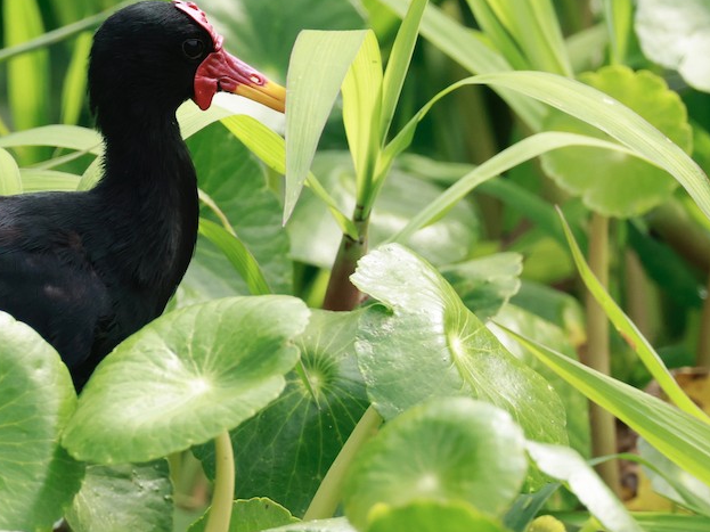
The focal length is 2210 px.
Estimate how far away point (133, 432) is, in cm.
44.8
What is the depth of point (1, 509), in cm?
45.9
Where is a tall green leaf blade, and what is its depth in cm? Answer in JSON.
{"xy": [22, 27], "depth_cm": 72.1}
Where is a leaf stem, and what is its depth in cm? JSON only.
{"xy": [598, 352], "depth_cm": 64.2}
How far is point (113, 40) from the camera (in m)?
0.57
